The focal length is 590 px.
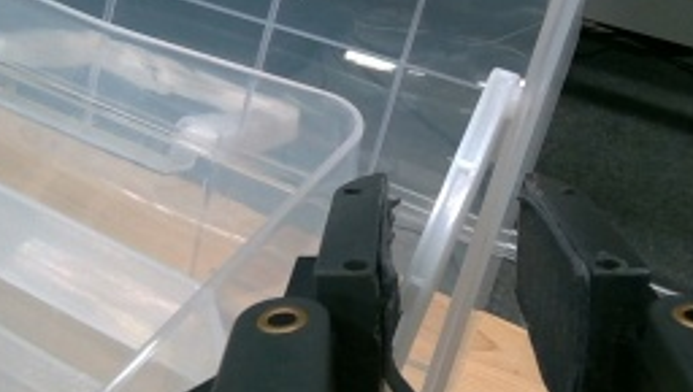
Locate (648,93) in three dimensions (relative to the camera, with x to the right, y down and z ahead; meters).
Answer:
(0.866, -0.295, 1.598)

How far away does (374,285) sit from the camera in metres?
0.077

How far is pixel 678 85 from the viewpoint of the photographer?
5.331 feet

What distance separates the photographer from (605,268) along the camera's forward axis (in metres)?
0.072

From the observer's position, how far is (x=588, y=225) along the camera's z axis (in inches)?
3.29

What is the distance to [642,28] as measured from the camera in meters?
1.358

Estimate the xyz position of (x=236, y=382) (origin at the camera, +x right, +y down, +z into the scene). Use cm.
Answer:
(-1.1, 1.9, 6.2)

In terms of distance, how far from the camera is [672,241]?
1.212 meters

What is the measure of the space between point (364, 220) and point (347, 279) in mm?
16

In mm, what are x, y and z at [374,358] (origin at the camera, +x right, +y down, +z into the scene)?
(4, 22, 79)

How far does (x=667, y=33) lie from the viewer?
133.6 cm

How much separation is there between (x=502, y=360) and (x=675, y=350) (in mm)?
249

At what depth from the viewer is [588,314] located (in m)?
0.072

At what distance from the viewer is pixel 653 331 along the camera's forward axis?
0.065 metres
